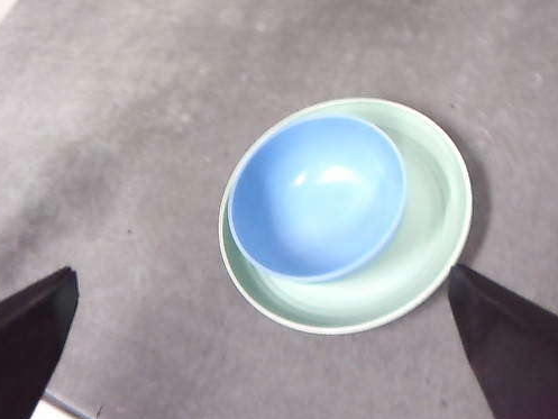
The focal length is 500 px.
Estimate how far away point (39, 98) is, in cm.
67.7
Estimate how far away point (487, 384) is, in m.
0.11
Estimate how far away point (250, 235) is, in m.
0.39
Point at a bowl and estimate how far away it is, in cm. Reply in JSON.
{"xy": [319, 196], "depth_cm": 43.2}
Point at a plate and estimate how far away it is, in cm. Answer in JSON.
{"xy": [433, 218], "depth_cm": 38.1}
